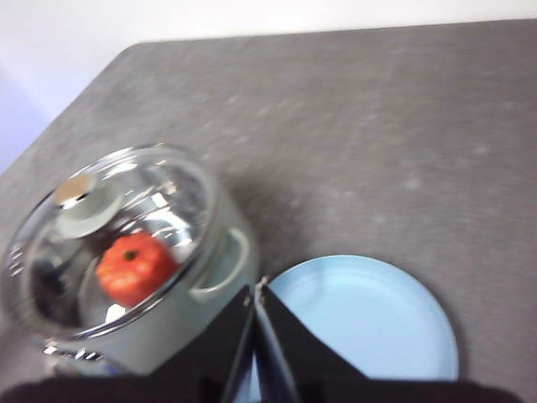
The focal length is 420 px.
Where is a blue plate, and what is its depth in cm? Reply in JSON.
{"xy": [364, 308], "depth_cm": 42.7}
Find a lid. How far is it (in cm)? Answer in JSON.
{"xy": [129, 222], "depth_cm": 52.6}
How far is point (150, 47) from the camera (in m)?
1.01
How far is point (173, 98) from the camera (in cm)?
81.8
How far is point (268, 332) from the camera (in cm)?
10.4
